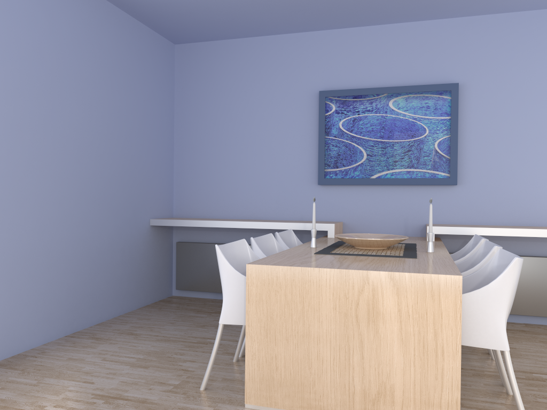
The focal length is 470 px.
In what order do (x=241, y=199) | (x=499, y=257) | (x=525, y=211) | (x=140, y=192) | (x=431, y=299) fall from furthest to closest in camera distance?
1. (x=241, y=199)
2. (x=140, y=192)
3. (x=525, y=211)
4. (x=499, y=257)
5. (x=431, y=299)

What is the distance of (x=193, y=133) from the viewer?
5.02 meters

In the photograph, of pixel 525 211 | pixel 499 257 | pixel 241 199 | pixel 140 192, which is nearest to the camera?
pixel 499 257

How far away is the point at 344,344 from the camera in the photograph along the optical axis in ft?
7.27

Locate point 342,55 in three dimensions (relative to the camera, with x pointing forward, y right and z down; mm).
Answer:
(4548, 664, -1439)

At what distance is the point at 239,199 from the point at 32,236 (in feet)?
6.90

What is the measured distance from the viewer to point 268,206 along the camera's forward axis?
478 cm

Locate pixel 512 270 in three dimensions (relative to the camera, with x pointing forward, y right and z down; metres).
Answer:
(2.16, 1.09, 0.30)

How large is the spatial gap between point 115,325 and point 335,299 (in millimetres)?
2335

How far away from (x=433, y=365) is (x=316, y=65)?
328cm

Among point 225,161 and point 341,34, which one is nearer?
point 341,34

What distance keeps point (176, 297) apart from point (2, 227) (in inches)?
89.3

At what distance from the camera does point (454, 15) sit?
13.8 ft

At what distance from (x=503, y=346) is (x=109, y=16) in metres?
3.79

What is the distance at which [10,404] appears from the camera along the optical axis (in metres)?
2.36

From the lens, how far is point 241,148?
4.86m

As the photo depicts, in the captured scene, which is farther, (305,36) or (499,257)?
(305,36)

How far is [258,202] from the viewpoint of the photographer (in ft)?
15.8

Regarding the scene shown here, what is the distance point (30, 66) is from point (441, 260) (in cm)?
291

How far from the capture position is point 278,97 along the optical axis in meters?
4.74

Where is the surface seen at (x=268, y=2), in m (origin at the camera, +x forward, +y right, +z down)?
(3.98, -0.04, -1.70)

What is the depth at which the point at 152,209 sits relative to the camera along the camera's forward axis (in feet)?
15.4

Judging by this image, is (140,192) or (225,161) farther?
(225,161)
